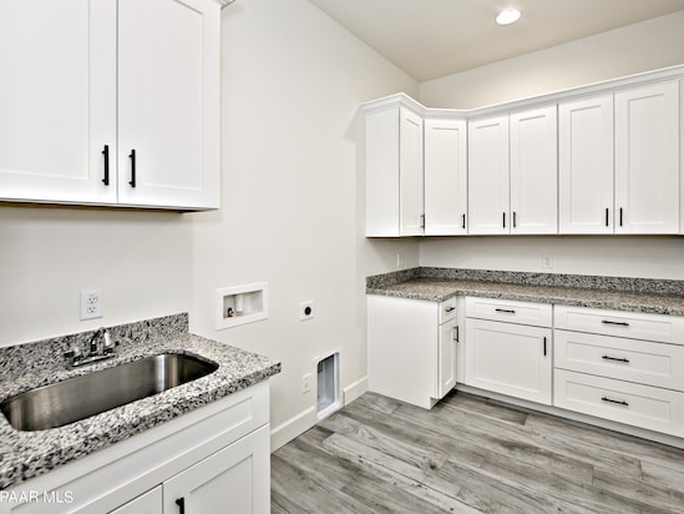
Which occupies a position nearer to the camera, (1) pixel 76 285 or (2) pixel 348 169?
(1) pixel 76 285

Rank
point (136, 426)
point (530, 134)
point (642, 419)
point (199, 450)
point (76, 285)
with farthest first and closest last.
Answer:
1. point (530, 134)
2. point (642, 419)
3. point (76, 285)
4. point (199, 450)
5. point (136, 426)

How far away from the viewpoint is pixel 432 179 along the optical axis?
3.23m

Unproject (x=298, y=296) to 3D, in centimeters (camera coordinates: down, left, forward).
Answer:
(26, 29, 251)

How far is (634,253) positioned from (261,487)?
10.2ft

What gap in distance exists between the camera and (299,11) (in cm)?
247

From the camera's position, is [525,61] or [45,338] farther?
[525,61]

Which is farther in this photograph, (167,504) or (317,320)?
(317,320)

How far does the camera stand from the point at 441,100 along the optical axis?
3805 mm

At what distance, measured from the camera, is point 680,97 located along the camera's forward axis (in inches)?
95.1

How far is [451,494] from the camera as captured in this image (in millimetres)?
1925

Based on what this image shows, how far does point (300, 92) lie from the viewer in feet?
8.16

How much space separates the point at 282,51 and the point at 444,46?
1574 mm

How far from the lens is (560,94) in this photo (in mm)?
2801

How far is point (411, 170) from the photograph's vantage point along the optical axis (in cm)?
308

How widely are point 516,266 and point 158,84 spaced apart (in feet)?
10.3

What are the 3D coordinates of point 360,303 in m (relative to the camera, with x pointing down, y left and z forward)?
(0.39, -0.16, 3.11)

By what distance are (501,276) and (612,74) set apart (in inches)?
72.9

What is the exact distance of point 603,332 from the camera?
2511mm

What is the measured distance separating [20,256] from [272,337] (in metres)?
1.31

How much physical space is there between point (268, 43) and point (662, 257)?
10.4 ft

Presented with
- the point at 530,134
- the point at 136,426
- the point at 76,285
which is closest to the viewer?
the point at 136,426

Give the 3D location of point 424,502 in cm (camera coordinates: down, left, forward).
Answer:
(123, -42, 188)
